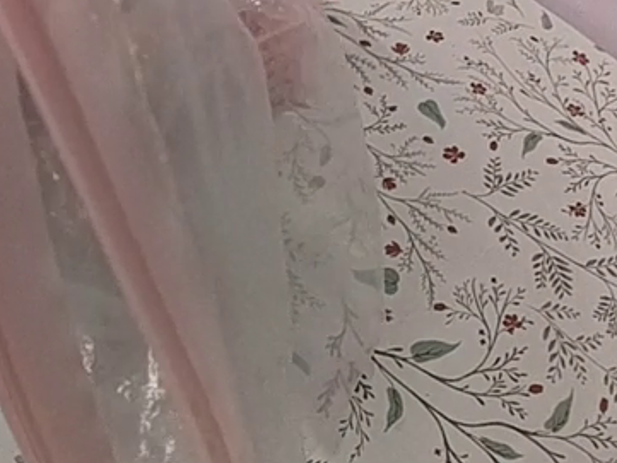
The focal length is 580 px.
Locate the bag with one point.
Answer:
(272, 33)

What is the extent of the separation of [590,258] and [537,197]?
0.205 feet

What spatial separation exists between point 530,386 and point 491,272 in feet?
0.28

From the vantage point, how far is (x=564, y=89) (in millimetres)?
484

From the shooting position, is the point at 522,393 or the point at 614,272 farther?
the point at 614,272

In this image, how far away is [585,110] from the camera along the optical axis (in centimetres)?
47.1

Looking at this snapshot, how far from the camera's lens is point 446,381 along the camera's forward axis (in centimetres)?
35.3

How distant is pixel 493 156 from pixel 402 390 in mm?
202

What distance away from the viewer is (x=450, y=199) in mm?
423

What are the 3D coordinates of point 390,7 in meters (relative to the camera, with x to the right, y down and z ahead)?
(0.085, -0.219, 0.543)

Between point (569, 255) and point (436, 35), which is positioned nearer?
point (569, 255)

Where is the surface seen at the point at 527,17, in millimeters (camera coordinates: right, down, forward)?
(226, -212, 536)

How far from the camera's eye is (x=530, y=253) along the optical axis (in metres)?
0.40

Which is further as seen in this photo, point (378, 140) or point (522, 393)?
point (378, 140)

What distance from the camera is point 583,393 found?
0.34 meters

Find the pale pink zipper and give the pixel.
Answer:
[64,117]

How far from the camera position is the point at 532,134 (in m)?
0.46

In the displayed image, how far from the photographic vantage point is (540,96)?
0.48 m

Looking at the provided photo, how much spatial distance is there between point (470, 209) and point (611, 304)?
126 mm
